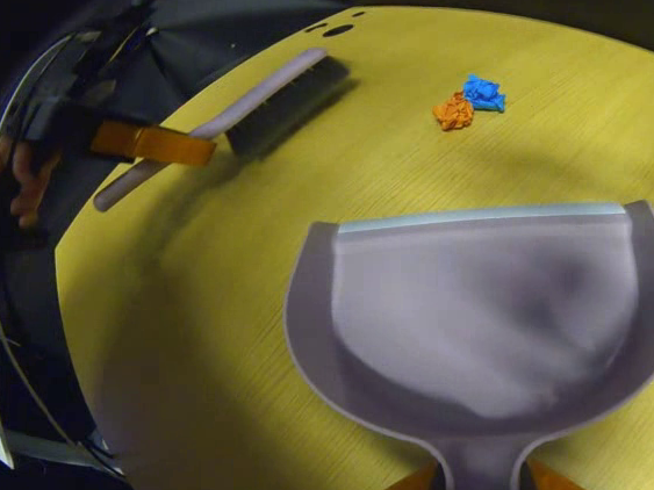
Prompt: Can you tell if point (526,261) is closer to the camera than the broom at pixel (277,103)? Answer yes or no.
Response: yes

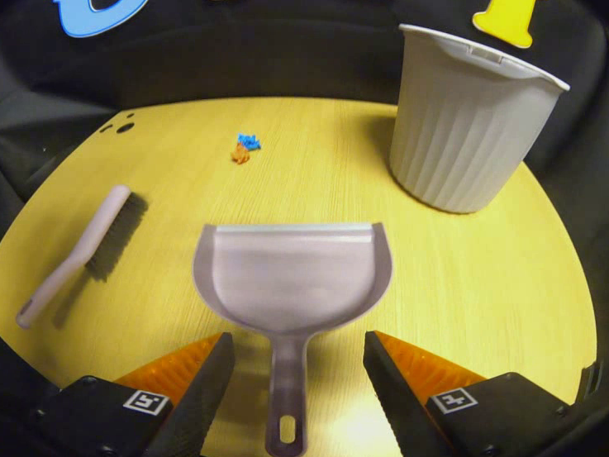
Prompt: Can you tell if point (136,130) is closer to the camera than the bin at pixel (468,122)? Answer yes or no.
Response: no

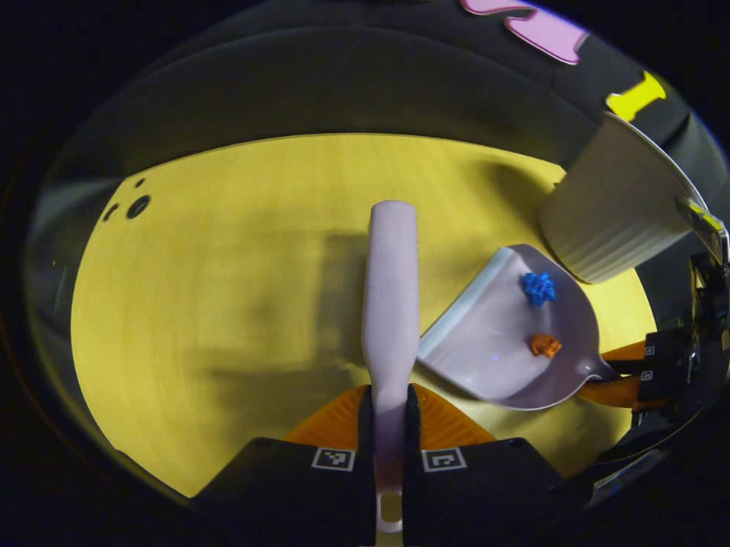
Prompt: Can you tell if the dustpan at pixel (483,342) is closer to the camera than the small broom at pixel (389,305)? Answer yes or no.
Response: no

